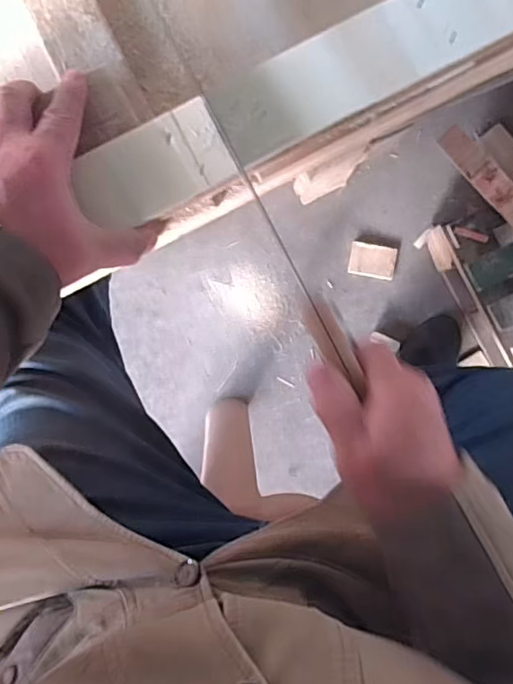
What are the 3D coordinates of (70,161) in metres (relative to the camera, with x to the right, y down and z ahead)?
(-0.121, -0.118, 0.351)

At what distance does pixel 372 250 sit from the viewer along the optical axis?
998 millimetres

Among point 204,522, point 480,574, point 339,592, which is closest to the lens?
point 480,574

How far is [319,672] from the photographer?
0.253m

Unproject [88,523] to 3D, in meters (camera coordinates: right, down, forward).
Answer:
(-0.135, 0.144, 0.455)

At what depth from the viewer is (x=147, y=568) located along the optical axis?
0.416m

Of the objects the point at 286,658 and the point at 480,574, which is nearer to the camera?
the point at 286,658

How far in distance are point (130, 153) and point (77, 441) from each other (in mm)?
310

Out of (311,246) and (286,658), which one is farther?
(311,246)

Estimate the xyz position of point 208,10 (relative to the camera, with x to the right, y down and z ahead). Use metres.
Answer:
(-0.037, -0.256, 0.406)

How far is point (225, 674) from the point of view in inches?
10.14

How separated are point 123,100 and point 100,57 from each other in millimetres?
41

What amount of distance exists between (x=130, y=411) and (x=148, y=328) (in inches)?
16.60

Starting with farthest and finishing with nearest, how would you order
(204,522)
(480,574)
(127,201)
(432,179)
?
(432,179) → (204,522) → (127,201) → (480,574)

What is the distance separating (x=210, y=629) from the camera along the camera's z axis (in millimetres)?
271

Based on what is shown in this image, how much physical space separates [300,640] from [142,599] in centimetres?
17.2

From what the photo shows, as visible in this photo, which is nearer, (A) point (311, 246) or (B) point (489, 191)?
(B) point (489, 191)

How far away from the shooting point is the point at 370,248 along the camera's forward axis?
1.001 metres

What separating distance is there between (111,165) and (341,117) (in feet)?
0.521

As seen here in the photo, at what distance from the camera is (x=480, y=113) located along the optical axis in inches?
38.93

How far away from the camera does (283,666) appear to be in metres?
0.258

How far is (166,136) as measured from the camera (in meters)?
0.363

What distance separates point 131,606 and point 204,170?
0.304 meters
